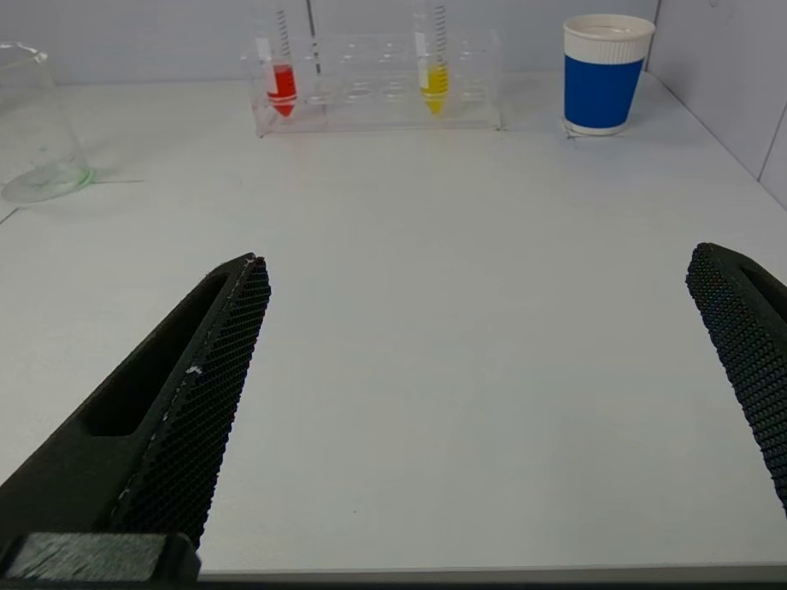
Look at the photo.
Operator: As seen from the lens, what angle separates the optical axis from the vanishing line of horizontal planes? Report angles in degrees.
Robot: 39 deg
